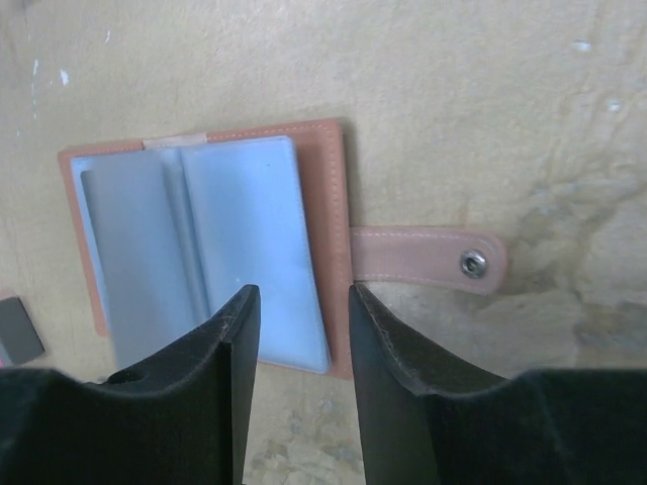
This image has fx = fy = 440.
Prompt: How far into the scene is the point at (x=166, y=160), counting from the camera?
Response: 19 cm

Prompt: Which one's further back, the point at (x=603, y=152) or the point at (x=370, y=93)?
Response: the point at (x=370, y=93)

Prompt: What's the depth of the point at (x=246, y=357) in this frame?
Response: 11 cm

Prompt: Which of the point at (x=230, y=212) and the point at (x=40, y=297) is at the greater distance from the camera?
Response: the point at (x=40, y=297)

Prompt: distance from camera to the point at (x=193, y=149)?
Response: 18 cm

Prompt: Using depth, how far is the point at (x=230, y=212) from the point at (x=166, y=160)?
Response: 4 cm

